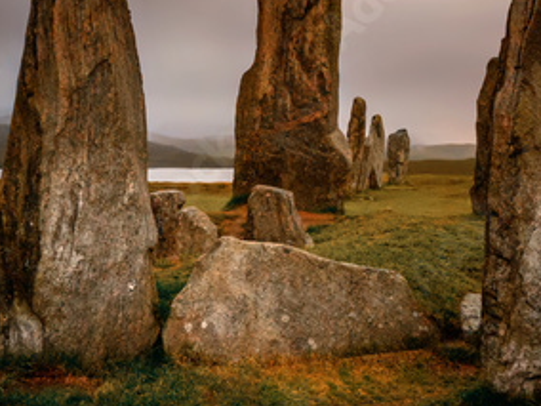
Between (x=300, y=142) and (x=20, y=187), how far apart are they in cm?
1107

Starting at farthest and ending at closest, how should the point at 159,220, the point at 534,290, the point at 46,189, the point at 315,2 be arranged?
1. the point at 315,2
2. the point at 159,220
3. the point at 46,189
4. the point at 534,290

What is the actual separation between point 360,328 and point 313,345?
64 centimetres

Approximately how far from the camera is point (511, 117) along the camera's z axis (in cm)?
640

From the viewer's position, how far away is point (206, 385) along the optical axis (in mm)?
7309

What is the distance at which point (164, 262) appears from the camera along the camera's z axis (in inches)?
498

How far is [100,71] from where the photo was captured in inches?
306

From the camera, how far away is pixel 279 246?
855 cm

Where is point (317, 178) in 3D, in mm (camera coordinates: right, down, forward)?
(1180, -673, 18192)

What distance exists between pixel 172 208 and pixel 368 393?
6969 mm

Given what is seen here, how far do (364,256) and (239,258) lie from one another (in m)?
3.80

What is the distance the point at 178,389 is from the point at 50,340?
1.45 m

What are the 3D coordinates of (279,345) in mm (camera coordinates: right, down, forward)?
(116, 1478, 8237)

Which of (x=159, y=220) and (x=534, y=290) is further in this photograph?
(x=159, y=220)

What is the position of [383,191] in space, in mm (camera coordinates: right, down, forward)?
(4765, -586, 30830)

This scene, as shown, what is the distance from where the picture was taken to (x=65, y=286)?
7.65 meters

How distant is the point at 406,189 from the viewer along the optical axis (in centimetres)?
3282

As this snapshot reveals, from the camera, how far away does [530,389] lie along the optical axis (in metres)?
6.34

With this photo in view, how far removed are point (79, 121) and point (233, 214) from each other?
349 inches

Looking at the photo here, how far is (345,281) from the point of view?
8755 mm

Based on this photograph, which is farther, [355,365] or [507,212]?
[355,365]

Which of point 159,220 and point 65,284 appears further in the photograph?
point 159,220

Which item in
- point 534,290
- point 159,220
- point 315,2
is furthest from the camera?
point 315,2
